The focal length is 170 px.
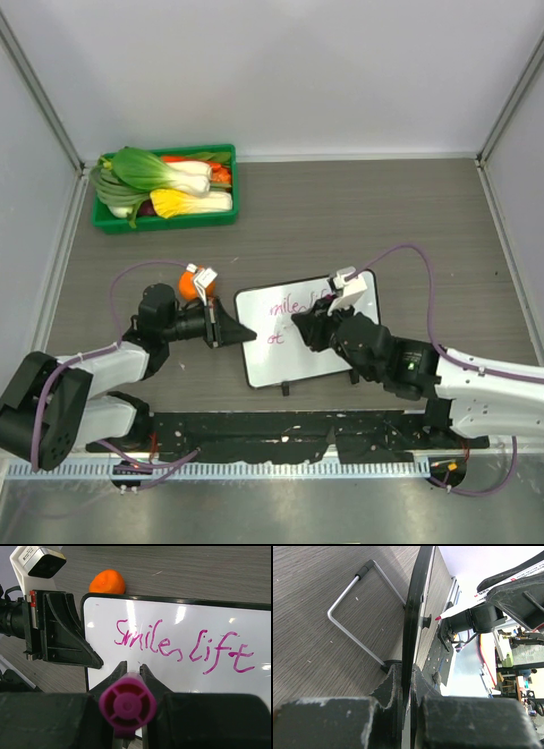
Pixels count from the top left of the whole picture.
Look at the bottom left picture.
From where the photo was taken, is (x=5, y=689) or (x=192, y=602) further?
(x=5, y=689)

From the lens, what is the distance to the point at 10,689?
372 mm

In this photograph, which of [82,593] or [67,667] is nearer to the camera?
[67,667]

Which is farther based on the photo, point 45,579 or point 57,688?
point 57,688

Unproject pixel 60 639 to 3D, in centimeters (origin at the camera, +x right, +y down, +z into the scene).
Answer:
(-11.0, -1.1, 23.7)

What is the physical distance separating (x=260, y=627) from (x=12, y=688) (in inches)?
18.62

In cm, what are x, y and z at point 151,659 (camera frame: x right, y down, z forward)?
(1.9, 1.5, 20.3)

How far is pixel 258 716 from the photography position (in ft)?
0.103

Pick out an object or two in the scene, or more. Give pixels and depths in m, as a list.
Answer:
- marker (127,704): 0.053 m

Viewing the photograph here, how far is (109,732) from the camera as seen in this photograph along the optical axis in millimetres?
65

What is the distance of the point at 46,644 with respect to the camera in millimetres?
230

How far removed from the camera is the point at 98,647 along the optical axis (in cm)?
23.4

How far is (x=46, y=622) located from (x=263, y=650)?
251mm

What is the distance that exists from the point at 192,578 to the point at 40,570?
280 millimetres

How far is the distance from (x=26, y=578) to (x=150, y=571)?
0.273m

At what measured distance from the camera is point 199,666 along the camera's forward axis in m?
0.179

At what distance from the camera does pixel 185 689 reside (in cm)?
19.3

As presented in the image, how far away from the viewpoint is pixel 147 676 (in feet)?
0.353
